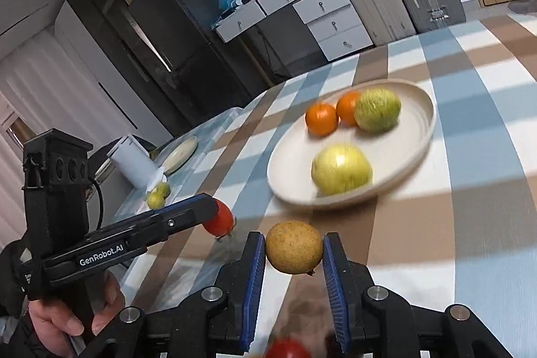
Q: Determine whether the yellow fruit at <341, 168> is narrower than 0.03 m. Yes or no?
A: No.
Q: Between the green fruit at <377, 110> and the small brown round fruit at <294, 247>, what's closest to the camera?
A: The small brown round fruit.
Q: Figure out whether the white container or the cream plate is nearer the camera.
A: The cream plate.
